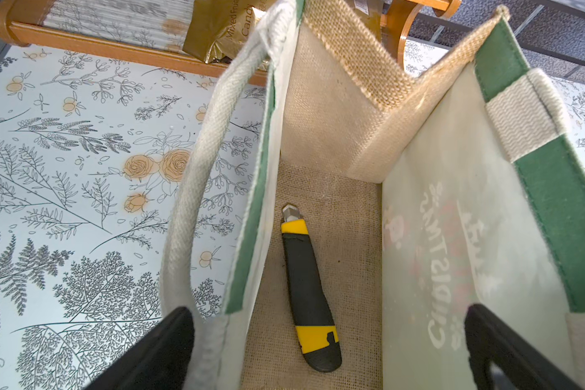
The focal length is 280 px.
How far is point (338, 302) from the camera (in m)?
0.306
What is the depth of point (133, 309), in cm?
26.1
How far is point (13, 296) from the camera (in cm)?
24.3
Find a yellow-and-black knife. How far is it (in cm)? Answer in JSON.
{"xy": [311, 300], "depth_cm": 28.0}
